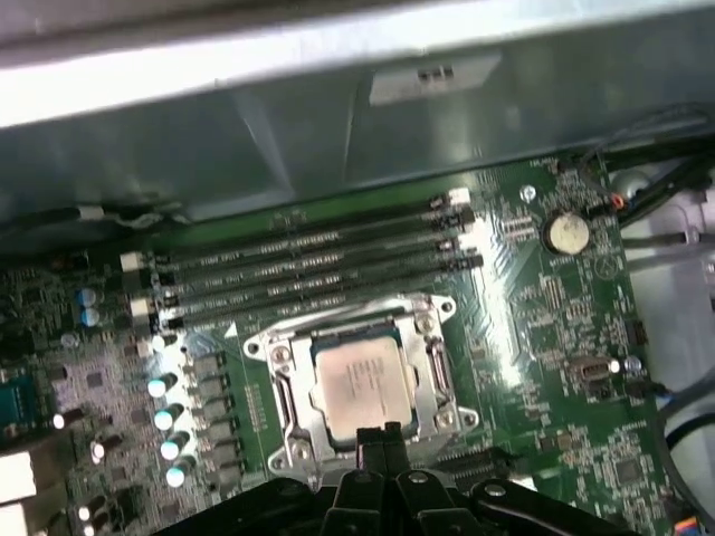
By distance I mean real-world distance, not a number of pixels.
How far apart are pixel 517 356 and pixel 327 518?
156 mm

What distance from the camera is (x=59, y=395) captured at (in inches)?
7.99

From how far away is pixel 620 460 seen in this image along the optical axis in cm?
22.0

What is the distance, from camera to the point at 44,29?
6.1 cm

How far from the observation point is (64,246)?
0.647ft

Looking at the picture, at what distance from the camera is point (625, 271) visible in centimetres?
22.3

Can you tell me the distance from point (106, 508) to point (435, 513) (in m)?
0.178

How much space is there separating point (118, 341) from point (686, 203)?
304mm

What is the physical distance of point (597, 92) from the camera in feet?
0.461

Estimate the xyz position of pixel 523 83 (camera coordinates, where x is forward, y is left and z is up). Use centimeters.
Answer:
(12.0, -4.6, 5.2)

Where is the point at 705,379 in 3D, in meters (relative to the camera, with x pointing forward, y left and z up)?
(0.183, -0.146, -0.044)

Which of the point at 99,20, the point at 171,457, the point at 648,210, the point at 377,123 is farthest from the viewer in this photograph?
the point at 648,210

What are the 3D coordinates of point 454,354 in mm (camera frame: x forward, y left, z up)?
(215, -48, -40)

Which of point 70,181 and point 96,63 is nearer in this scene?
point 96,63

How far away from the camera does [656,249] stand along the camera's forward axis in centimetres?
24.0

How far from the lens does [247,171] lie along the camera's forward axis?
152mm

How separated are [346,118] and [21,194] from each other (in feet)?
0.331

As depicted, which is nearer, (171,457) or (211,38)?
(211,38)

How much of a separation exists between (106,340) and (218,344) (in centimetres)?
5.2

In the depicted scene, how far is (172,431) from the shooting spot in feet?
0.676

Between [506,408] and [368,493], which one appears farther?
[506,408]

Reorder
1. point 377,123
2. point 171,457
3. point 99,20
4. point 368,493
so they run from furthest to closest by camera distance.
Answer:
1. point 171,457
2. point 377,123
3. point 368,493
4. point 99,20

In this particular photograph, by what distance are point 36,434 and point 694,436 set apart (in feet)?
1.071
